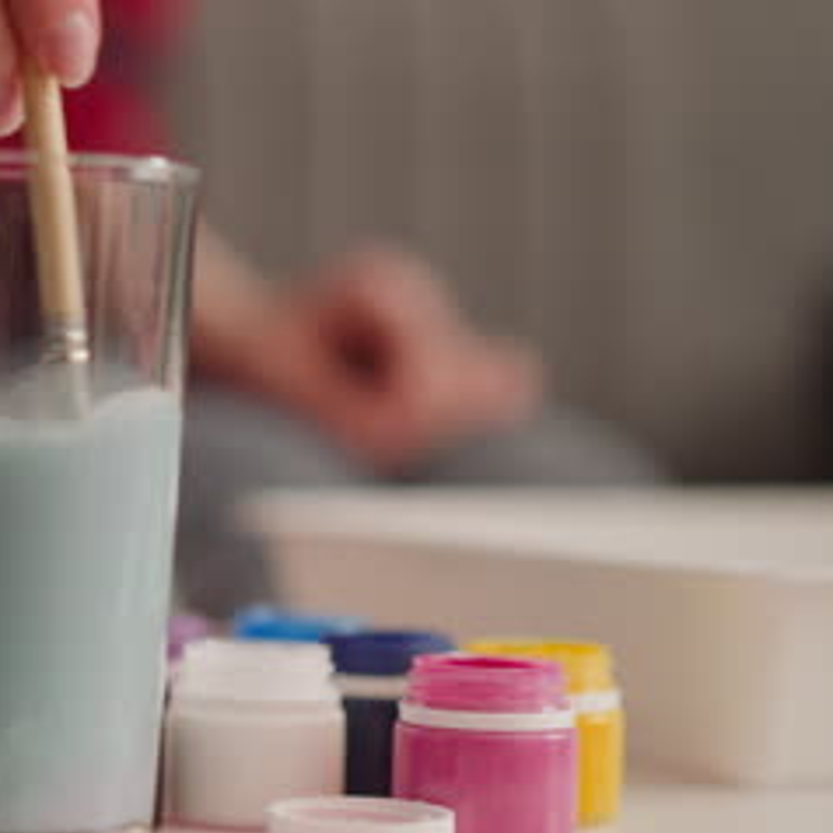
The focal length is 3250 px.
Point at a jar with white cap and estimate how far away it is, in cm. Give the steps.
Pixel: (250, 733)
Edge pixels: (176, 820), (320, 645)
Size in pixels = √((320 - 176)² + (820 - 645)²) = 227 px
Actual size ≈ 4.7 cm
Depth = focal length · actual size / size in pixels = 3250 · 4.7 / 227 = 67.3 cm
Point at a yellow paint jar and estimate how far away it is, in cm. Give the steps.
Pixel: (589, 715)
Edge pixels: (547, 638), (617, 813)
Size in pixels = √((617 - 547)² + (813 - 638)²) = 188 px
Actual size ≈ 4.0 cm
Depth = focal length · actual size / size in pixels = 3250 · 4.0 / 188 = 69.1 cm
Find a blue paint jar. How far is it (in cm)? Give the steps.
Pixel: (376, 698)
Edge pixels: (358, 792), (390, 631)
Size in pixels = √((390 - 358)² + (792 - 631)²) = 164 px
Actual size ≈ 3.5 cm
Depth = focal length · actual size / size in pixels = 3250 · 3.5 / 164 = 69.4 cm
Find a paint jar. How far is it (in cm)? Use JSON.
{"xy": [491, 750], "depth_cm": 64.3}
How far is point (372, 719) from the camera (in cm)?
68.0
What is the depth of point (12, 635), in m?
0.614
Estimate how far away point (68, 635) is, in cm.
61.6
